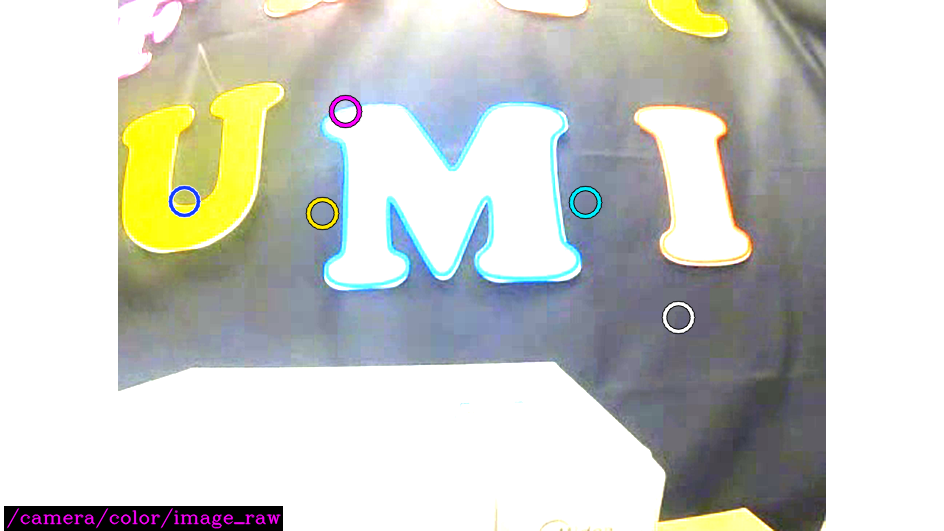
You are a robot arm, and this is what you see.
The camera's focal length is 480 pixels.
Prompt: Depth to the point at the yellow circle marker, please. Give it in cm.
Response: 63.9cm

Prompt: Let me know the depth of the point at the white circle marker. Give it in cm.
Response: 59.8cm

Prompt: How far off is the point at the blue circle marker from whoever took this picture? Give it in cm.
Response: 65.0cm

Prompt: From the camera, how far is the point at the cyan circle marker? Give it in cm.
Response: 63.3cm

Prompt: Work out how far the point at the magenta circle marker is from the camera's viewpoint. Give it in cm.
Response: 66.4cm

